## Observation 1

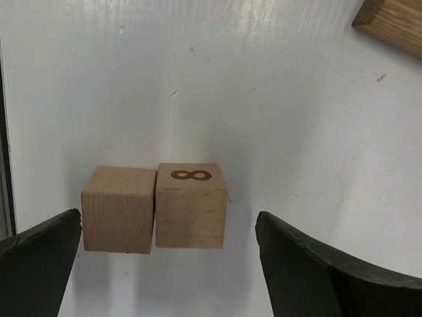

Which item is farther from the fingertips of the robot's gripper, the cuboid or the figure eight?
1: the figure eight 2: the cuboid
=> 2: the cuboid
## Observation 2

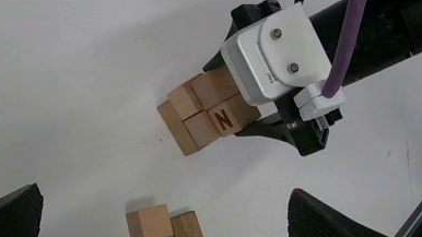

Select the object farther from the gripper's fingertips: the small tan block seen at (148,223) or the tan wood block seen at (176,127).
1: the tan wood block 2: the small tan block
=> 1: the tan wood block
